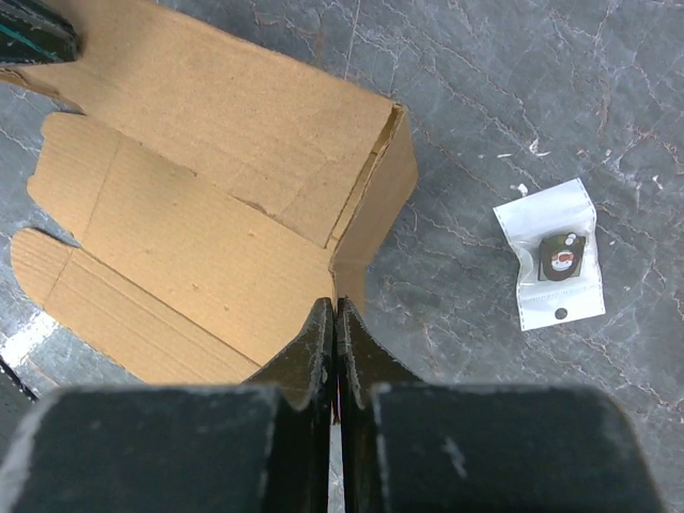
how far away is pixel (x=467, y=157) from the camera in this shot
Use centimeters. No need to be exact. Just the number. 25
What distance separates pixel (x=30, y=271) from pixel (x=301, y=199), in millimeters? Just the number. 243
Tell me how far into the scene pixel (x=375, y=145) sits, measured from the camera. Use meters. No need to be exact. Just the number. 0.13
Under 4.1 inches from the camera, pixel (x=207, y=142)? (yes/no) no
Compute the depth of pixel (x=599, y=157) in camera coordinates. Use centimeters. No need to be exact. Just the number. 24
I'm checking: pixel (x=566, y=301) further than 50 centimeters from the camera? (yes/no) no
